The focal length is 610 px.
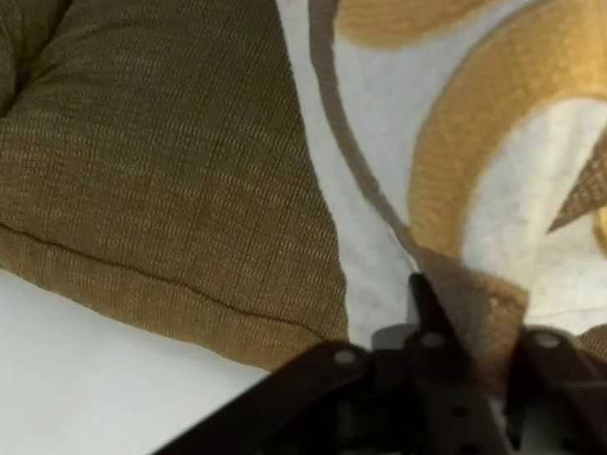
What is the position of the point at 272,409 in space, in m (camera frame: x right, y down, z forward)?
(-0.005, 0.031, 0.103)

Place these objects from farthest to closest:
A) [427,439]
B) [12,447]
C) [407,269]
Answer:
[12,447]
[407,269]
[427,439]

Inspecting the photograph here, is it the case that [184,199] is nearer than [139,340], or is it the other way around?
[184,199]

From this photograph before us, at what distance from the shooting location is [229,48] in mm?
520

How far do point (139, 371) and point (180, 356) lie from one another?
44 mm

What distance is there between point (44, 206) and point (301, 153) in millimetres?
218

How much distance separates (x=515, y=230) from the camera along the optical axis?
0.130 m

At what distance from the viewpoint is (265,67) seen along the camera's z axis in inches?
20.46

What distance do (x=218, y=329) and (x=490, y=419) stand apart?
497 millimetres

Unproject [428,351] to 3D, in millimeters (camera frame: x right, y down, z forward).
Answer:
(25, 25, 122)

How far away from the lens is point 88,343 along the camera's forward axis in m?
0.639

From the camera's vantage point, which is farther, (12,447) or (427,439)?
(12,447)

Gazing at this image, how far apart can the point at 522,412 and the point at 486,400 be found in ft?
0.100

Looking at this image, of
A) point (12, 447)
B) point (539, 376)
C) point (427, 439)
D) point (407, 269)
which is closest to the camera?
point (427, 439)

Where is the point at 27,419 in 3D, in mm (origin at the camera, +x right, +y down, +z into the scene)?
(-275, 192, 623)

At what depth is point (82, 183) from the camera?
1.696ft

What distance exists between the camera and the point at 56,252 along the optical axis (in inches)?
21.27

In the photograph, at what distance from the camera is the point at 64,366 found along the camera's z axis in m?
0.633

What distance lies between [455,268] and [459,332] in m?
0.016

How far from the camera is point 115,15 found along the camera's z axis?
529 millimetres

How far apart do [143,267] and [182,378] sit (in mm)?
173

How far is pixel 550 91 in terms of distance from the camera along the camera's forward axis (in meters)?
0.120

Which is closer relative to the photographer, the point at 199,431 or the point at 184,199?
the point at 199,431
